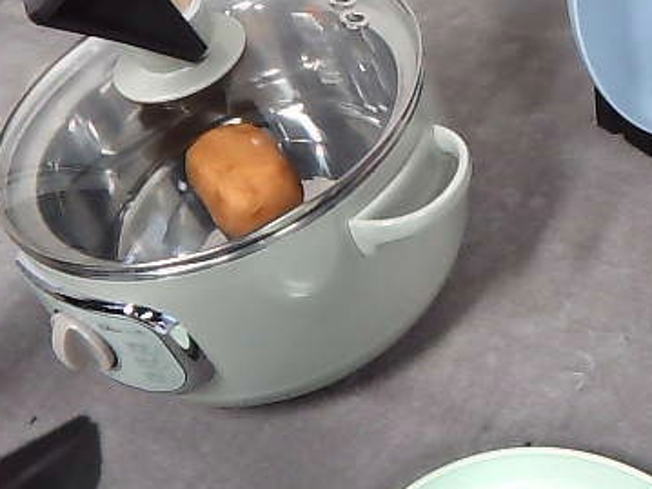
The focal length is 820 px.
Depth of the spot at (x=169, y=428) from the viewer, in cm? 48.3 cm
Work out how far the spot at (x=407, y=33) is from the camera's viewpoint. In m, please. 0.432 m
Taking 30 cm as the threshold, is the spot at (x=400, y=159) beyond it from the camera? Yes
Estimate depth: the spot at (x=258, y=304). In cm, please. 38.7 cm
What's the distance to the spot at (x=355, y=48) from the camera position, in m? 0.474 m
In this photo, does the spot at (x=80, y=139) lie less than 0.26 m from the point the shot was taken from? No
